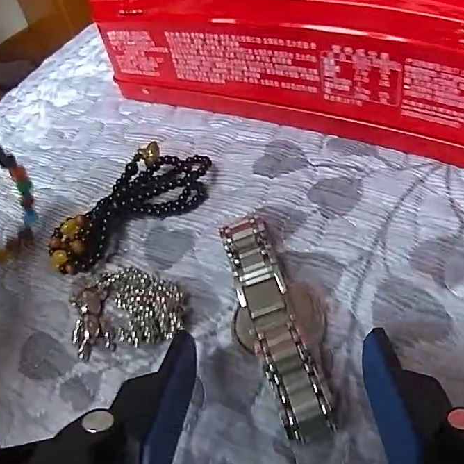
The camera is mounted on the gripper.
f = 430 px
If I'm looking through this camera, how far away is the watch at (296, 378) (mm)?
Approximately 122 mm
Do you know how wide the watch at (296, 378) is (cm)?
Approximately 1.4 cm
